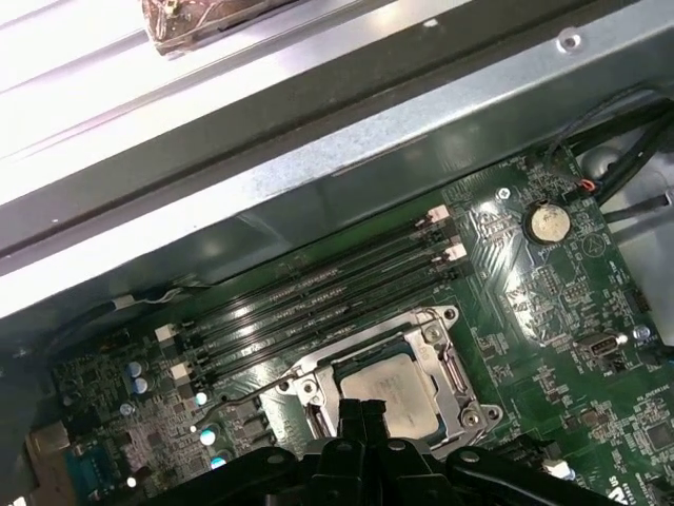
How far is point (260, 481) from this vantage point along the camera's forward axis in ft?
0.338

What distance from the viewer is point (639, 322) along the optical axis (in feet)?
0.708

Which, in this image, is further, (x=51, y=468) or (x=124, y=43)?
(x=124, y=43)

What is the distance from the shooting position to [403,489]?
9.4 centimetres

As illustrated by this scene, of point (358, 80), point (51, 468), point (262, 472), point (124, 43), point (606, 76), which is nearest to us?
point (358, 80)

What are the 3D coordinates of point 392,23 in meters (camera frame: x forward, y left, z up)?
(0.255, -0.036, 0.144)

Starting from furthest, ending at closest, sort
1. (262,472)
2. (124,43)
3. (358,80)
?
(124,43) → (262,472) → (358,80)

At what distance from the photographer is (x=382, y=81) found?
73 mm

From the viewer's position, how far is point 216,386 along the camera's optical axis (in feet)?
0.719

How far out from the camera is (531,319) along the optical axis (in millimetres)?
217

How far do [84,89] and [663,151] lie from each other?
34.8cm

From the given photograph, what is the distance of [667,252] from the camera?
0.231 m

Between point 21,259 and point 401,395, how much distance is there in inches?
6.91

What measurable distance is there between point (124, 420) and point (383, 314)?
5.83 inches

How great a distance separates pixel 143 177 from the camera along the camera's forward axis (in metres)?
0.073

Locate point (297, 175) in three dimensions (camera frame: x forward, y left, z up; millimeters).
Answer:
(74, 7, 15)

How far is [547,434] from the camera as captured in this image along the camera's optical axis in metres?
0.214

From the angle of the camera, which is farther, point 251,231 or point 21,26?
point 21,26

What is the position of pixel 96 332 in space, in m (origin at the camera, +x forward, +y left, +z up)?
(0.210, 0.121, -0.038)

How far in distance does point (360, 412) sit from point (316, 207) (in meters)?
0.072

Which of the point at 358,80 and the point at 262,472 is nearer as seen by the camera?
the point at 358,80

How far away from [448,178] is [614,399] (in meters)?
0.143

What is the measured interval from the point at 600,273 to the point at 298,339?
6.40 inches
